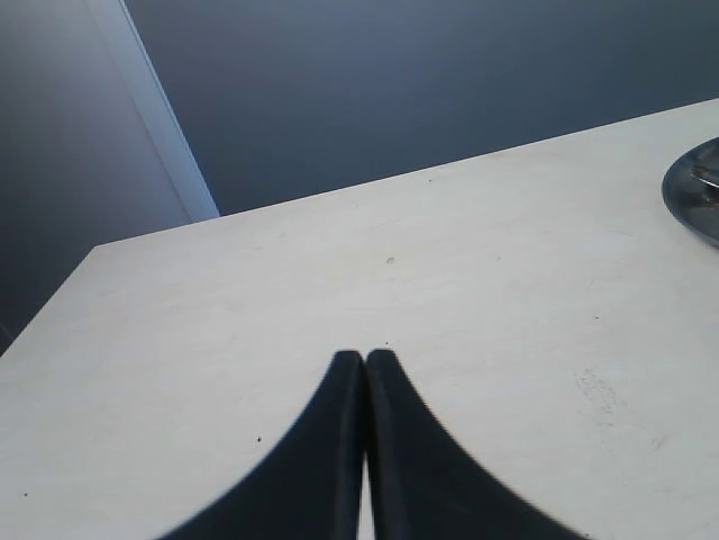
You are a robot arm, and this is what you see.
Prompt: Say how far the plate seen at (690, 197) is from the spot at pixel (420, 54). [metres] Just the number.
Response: 0.559

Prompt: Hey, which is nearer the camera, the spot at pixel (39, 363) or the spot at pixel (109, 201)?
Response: spot at pixel (39, 363)

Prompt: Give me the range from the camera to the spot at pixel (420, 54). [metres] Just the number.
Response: 0.926

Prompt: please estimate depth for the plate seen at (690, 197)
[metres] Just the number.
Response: 0.474

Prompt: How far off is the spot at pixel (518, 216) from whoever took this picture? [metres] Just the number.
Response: 0.541

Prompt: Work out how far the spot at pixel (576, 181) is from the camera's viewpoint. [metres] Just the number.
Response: 0.572

